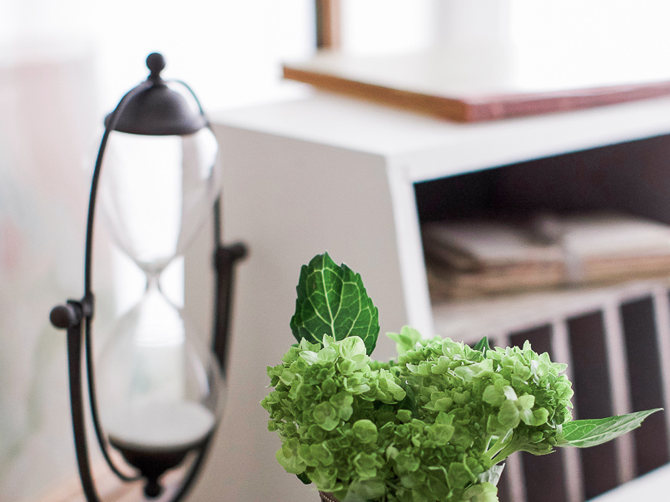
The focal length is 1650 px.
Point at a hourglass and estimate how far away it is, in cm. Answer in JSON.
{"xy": [149, 386], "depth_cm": 103.4}
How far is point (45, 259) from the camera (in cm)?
109.4
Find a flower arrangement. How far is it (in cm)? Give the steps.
Pixel: (412, 414)
Endpoints: (270, 376), (637, 425)
Apparent span = sqrt((637 - 270)**2 + (425 - 376)**2) = 370 px
Physical span ~ 16.8 cm
Distance from the camera = focal length * physical span / apparent span = 1650 * 16.8 / 370 = 74.9 cm
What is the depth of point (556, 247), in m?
1.180
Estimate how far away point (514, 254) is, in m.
1.153
